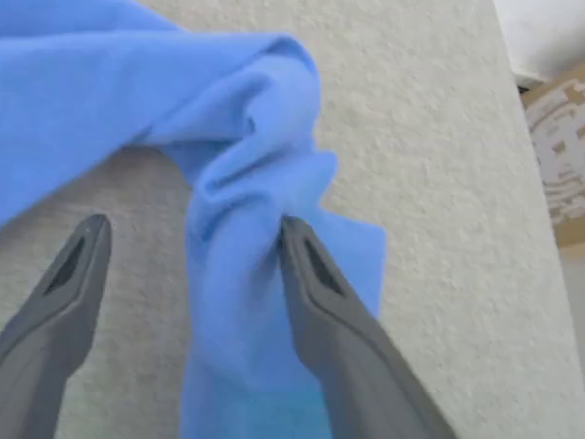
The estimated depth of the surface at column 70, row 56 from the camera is 9.9 centimetres.
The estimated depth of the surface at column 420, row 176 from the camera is 20.3 centimetres.
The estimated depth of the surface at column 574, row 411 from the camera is 22.8 centimetres.
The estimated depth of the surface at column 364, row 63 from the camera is 20.4 centimetres.
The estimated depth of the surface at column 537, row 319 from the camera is 22.5 centimetres.
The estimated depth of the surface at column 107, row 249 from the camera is 10.0 centimetres.
